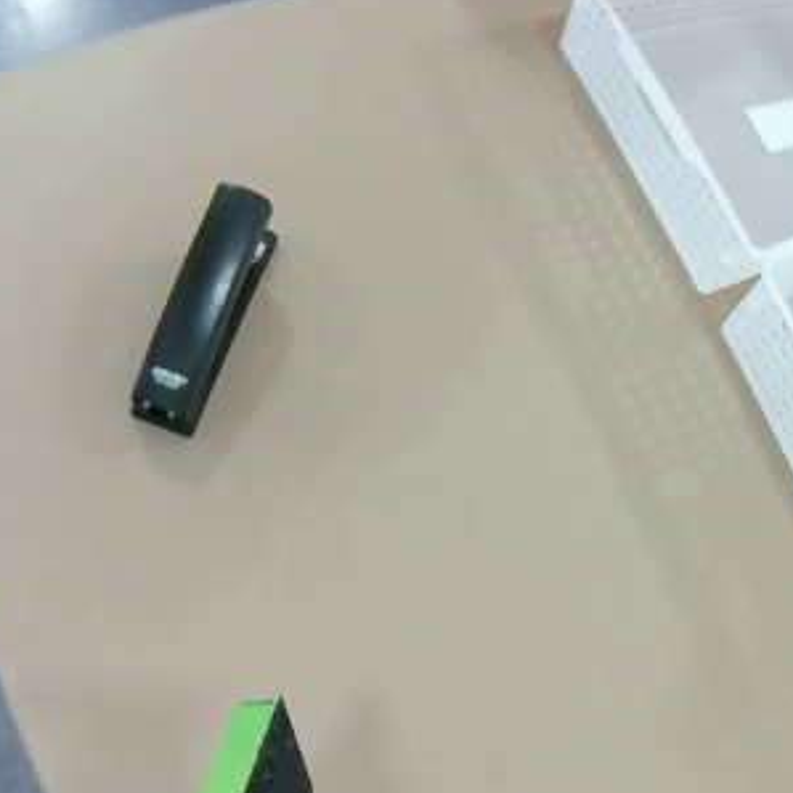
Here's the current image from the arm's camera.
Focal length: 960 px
max dimension of the black stapler: 4.7 inches
viewer distance to the black stapler: 17.2 inches
